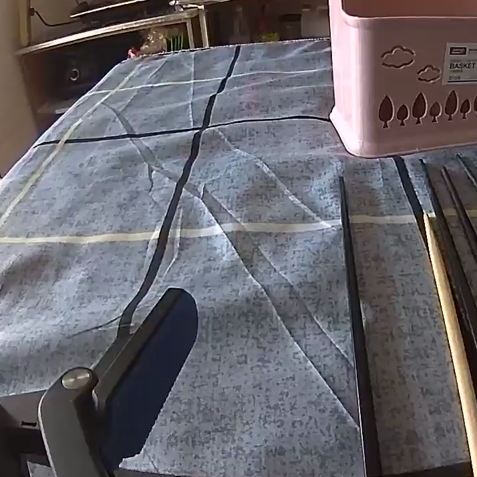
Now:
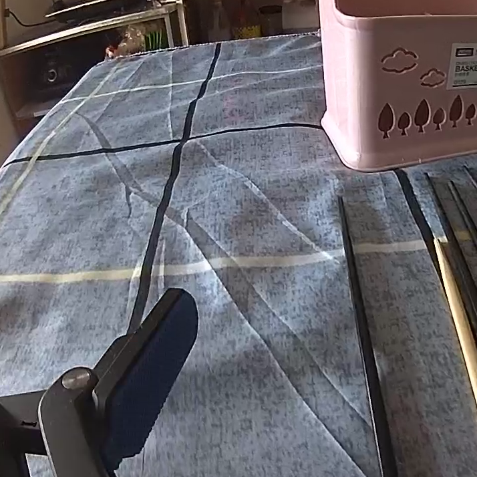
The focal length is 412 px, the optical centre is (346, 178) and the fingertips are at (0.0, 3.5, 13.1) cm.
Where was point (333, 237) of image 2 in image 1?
[333, 209]
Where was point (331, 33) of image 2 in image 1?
[339, 34]
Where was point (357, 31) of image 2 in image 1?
[360, 30]
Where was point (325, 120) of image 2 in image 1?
[333, 114]
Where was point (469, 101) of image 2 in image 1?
[463, 97]
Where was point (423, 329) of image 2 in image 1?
[407, 287]
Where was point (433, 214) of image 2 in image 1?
[424, 193]
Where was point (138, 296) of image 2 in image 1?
[155, 255]
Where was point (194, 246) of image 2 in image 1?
[208, 213]
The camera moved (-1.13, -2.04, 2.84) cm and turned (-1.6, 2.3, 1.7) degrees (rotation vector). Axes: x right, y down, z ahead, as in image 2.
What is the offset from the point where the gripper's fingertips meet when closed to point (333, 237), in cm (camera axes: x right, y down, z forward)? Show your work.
Same point in image 1: (333, 209)
Lens distortion: small
Corrected for the turn = (333, 209) rotated by (1.6, -2.3, -1.7) degrees = (317, 198)
Parallax in y = 198 - 237 = -39 px
Pixels from centre = 198 - 178 = 20 px
Depth = (focal length · move down - pixels from centre · move ahead) / parallax = (412 · (-2.04) - 20 · 2.84) / (-39) = (-840.48 - 56.8) / (-39) = -897.28 / (-39) = 23.0 cm
Right of the camera = (x - centre x) · depth / focal length = (333 - 346) · 23.0 / 412 = -0.7 cm
Down from the camera = (y - centre y) · depth / focal length = (237 - 178) · 23.0 / 412 = 3.3 cm
Offset = (right, down, depth) - fingertips = (-0.7, 3.3, 23.0) - (0.0, 3.5, 13.1) = (-0.7, -0.2, 9.9) cm
Would closing now pinch that exact spot? no
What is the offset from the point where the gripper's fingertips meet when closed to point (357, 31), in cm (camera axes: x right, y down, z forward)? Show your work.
Same point in image 1: (360, 30)
Lens distortion: small
Corrected for the turn = (360, 30) rotated by (1.6, -2.3, -1.7) degrees = (339, 17)
Parallax in x = 339 - 357 = -18 px
Pixels from centre = 339 - 346 = -7 px
Depth = (focal length · move right - pixels from centre · move ahead) / parallax = (412 · (-1.13) - (-7) · 2.84) / (-18) = (-465.56 - (-19.88)) / (-18) = -445.68 / (-18) = 24.8 cm
Right of the camera ≈ 0.7 cm
Down from the camera ≈ -9.3 cm
Offset = (right, down, depth) - fingertips = (0.7, -9.3, 24.8) - (0.0, 3.5, 13.1) = (0.7, -12.8, 11.7) cm
Would closing now pinch that exact spot? no
